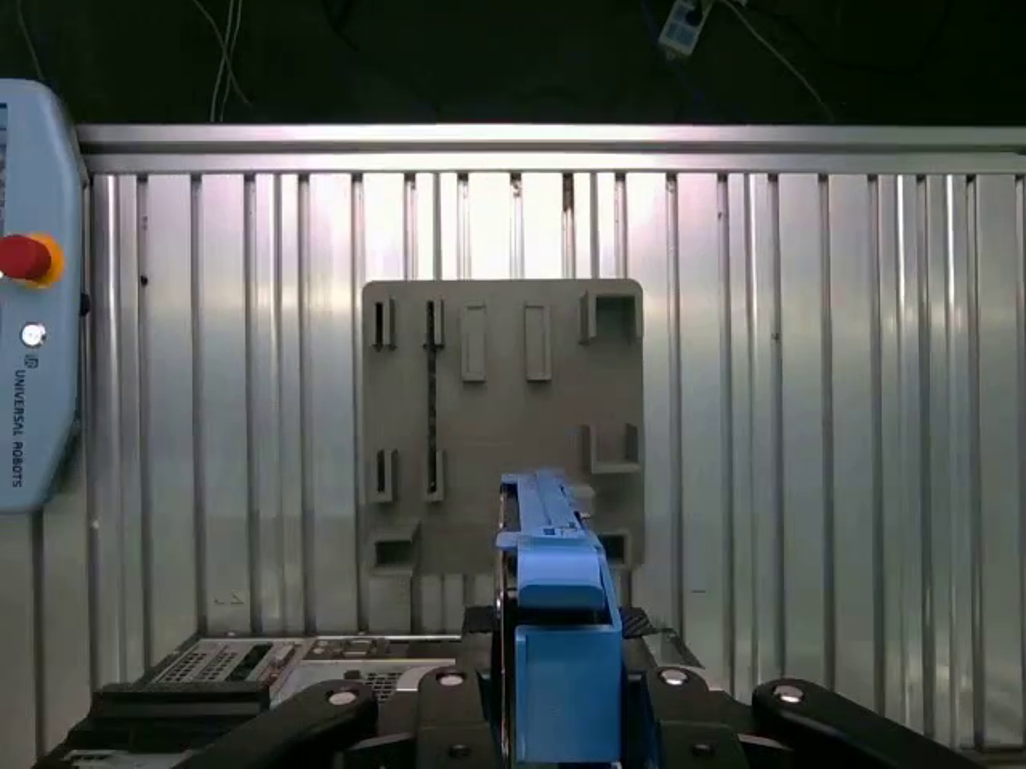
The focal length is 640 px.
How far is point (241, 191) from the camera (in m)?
0.474
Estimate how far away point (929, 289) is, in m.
0.497
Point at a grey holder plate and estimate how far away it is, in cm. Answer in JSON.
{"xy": [505, 417], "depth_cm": 47.3}
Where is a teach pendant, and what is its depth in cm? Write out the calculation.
Position in the image: (32, 321)
Opposite edges: (42, 85), (42, 503)
Apparent size = 503 − 85 = 418 px
Actual size ≈ 28.9 cm
Distance from the camera = focal length × actual size ÷ apparent size = 640 × 28.9 ÷ 418 = 44.2 cm
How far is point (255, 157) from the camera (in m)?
0.474
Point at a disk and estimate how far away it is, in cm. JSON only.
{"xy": [553, 627], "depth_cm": 11.7}
